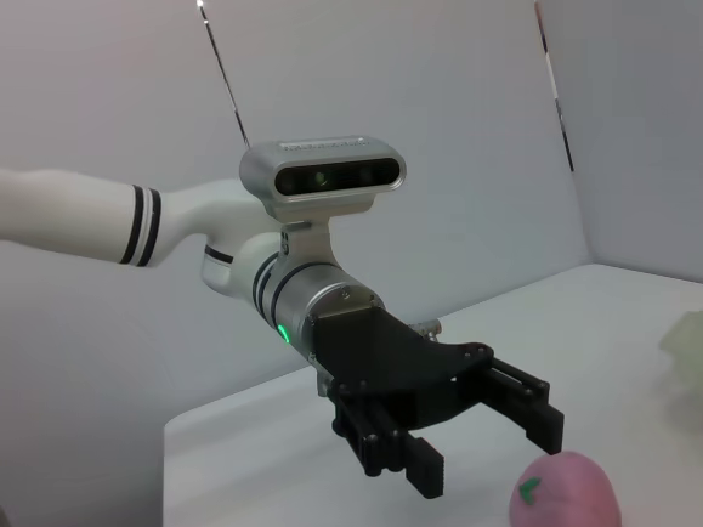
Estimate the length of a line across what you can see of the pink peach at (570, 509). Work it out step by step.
Real span ≈ 6.4 cm
Endpoints: (510, 524), (616, 498)
Span in the image = √((616 − 510)² + (524 − 498)²) = 109 px
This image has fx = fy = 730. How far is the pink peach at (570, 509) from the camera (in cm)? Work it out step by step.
Depth = focal length × real span / span in the image = 730 × 6.4 / 109 = 42.9 cm
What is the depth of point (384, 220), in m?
0.945
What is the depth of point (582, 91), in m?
0.915
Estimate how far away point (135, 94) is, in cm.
83.6
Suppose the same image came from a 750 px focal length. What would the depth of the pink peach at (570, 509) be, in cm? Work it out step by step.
Depth = focal length × real span / span in the image = 750 × 6.4 / 109 = 44.0 cm
